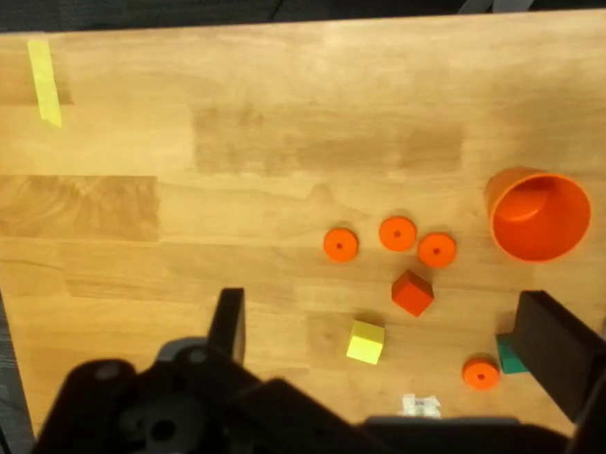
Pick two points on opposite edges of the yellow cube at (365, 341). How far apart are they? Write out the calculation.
True span ≈ 4.0 cm
Endpoints: (361, 360), (370, 324)
Span in the image = √((370 - 361)² + (360 - 324)²) = 37 px
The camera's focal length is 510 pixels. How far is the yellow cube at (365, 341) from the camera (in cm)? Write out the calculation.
Depth = focal length · true span / span in the image = 510 · 4.0 / 37 = 55.1 cm
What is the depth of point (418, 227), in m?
0.516
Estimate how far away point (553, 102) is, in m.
0.455
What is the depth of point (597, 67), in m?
0.439
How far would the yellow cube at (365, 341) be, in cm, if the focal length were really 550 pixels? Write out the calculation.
Depth = focal length · true span / span in the image = 550 · 4.0 / 37 = 59.5 cm
